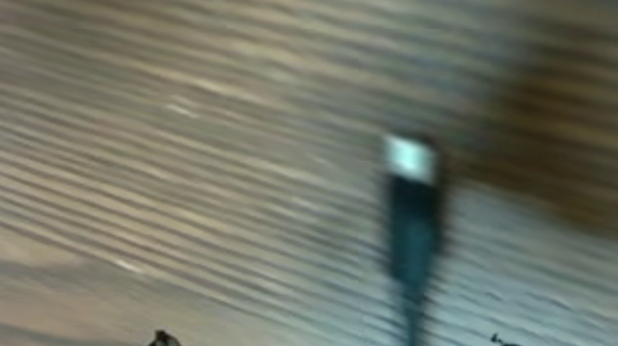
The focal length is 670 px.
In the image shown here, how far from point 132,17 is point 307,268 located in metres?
0.07

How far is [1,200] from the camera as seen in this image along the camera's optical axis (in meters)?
0.17

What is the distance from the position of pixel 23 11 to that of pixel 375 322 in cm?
10.7

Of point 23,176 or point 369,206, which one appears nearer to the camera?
point 369,206

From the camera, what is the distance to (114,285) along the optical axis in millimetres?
165

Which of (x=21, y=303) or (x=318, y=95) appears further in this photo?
(x=21, y=303)

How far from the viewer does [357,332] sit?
5.62 inches

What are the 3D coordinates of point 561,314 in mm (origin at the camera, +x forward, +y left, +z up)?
(126, -48, -27)

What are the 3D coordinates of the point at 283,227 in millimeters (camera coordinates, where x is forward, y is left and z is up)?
(144, 5, -11)

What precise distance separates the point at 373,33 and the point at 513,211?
4.3cm

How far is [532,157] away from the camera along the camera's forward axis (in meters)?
0.12

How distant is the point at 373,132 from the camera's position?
13.2cm

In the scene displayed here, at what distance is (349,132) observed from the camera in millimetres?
133

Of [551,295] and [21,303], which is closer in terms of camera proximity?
[551,295]

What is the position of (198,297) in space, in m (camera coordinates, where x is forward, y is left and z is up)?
(0.156, 0.025, -0.028)

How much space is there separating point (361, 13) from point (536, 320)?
0.223 feet

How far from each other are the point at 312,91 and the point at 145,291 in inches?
2.55

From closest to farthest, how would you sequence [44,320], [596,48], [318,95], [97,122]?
[596,48] → [318,95] → [97,122] → [44,320]

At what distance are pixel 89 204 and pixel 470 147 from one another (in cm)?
9.1

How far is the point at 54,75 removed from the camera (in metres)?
0.16

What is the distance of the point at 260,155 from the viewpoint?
14.2 centimetres

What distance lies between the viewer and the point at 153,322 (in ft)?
0.54

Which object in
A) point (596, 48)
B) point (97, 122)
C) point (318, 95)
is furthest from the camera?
point (97, 122)
